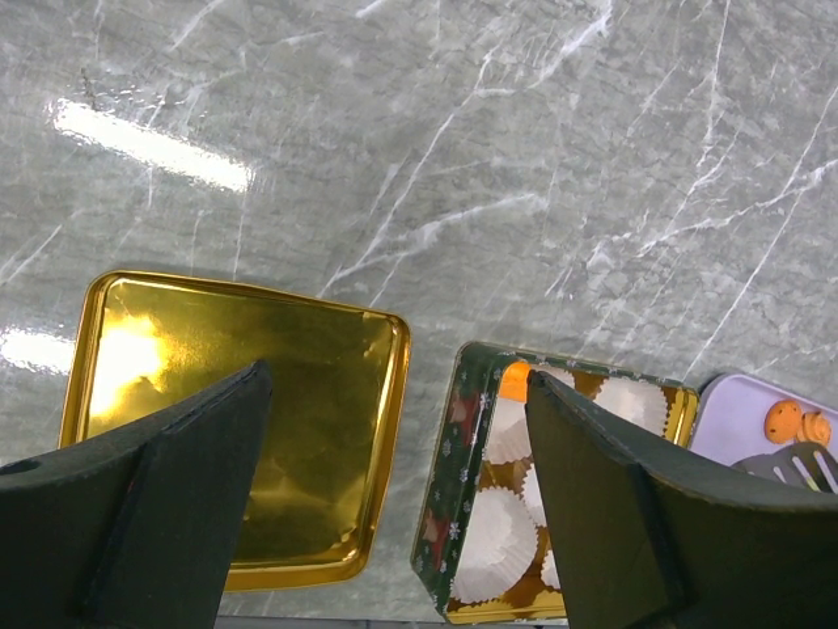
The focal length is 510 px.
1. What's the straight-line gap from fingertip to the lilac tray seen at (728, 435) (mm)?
Roughly 426 mm
